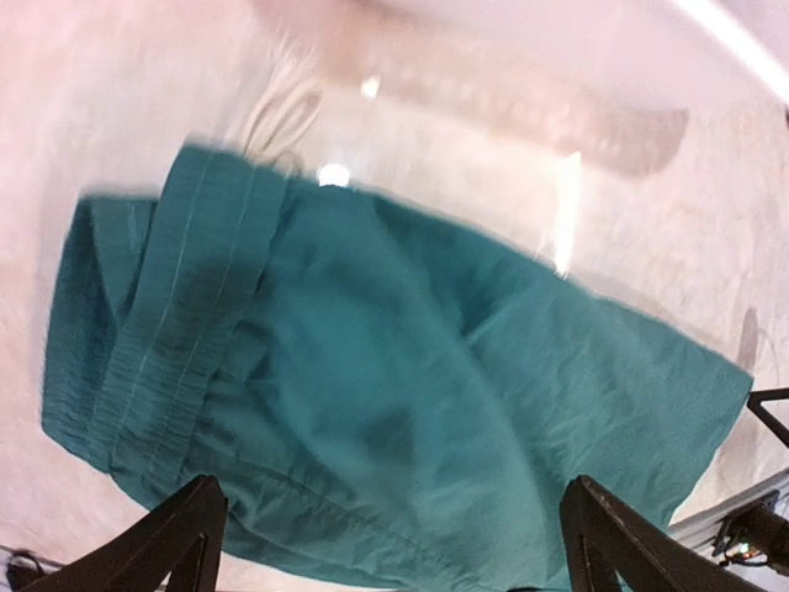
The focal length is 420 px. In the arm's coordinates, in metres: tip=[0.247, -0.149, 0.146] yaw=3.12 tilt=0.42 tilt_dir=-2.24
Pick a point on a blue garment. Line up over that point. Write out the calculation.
Blue garment: pixel (392, 389)
Spot straight below the gripper: (338, 385)
Error right in the image ≈ 0.025 m
Error up in the image ≈ -0.003 m
Image right, in the arm's axes = (cos(yaw), sin(yaw)) = (cos(3.12), sin(3.12)) = (-1.000, 0.022)
Image up, in the arm's axes = (-sin(yaw), cos(yaw)) = (-0.022, -1.000)
Move = error right × image right + error up × image up = 0.025 × (-1.000, 0.022) + (-0.003) × (-0.022, -1.000) = (-0.025, 0.004) m
Target = tip + move = (0.247, -0.149) + (-0.025, 0.004) = (0.222, -0.145) m
Length of the move = √((-0.025)² + 0.004²) = 0.025 m
Lined up already (within 0.02 m)? 0.025 ≥ 0.02, so no
